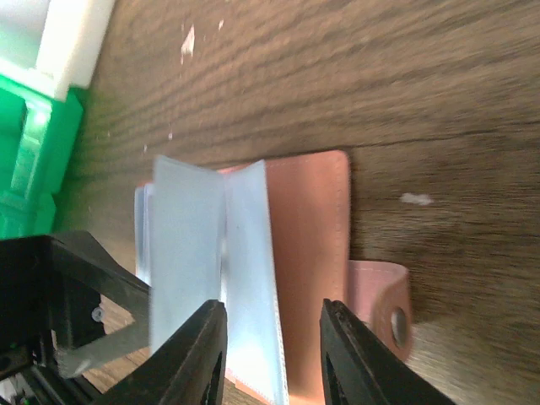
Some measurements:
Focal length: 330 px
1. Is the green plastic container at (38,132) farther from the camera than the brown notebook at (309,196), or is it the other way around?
the green plastic container
